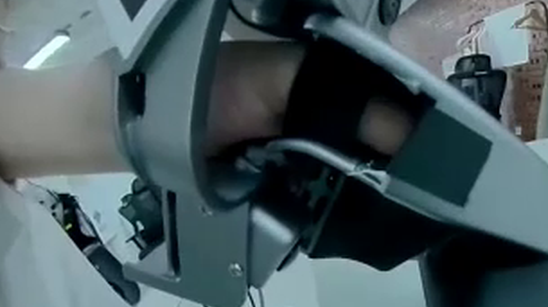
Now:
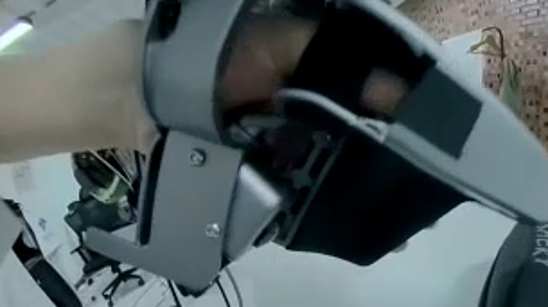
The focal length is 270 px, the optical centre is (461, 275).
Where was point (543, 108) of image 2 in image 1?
out of view
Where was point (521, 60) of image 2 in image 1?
out of view
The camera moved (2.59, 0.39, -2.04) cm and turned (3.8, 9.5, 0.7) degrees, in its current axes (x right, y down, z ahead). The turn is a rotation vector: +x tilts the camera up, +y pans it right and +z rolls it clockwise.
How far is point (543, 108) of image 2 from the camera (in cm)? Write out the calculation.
Match in image 1: out of view, so can't triangulate
Depth by eye ≈ 208.7 cm
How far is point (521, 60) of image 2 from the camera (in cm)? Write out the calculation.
Match in image 1: out of view, so can't triangulate
Depth by eye ≈ 201.0 cm
